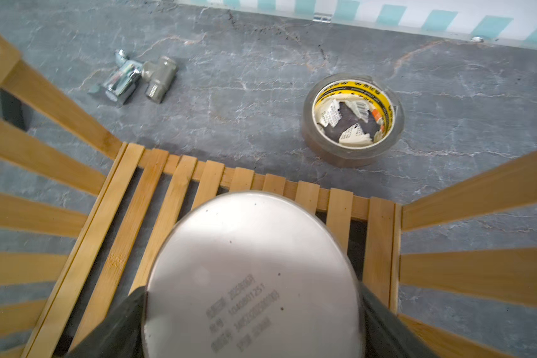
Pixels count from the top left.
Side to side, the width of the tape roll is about 100 mm.
